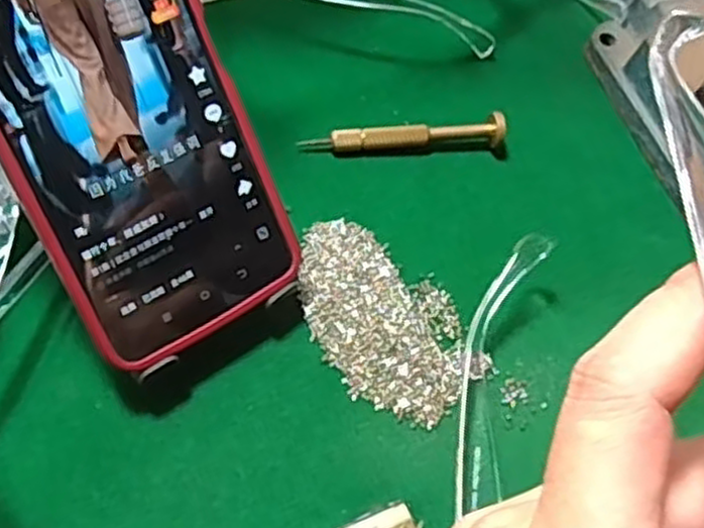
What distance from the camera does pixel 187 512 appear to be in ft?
0.82

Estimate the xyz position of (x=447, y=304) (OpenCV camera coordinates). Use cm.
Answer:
(3.6, 1.6, 30.5)

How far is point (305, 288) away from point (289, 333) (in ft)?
0.06

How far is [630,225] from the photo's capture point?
13.19 inches

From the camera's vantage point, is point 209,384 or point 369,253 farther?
point 369,253

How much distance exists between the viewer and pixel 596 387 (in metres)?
0.14

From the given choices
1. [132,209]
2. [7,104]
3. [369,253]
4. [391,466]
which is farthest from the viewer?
[369,253]

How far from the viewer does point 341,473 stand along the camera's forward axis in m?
0.27

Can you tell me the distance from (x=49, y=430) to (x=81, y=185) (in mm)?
88

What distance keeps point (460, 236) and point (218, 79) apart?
12.2cm

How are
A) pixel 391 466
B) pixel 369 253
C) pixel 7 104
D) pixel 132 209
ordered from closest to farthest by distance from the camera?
pixel 7 104 → pixel 132 209 → pixel 391 466 → pixel 369 253

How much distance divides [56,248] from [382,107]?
0.554 feet

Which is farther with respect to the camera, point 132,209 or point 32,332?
point 32,332

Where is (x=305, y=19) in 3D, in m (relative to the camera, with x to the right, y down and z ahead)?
(-0.023, -0.117, 0.367)

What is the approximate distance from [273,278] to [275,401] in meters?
0.04

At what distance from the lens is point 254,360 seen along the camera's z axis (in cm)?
28.4

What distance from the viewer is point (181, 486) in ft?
0.84

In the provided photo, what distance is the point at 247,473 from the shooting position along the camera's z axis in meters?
0.26

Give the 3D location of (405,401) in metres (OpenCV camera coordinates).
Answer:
(0.019, 0.050, 0.283)

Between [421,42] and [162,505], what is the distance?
0.795 ft

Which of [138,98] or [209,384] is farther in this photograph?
[209,384]

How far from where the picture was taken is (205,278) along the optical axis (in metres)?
0.26

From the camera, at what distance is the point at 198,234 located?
0.26 meters
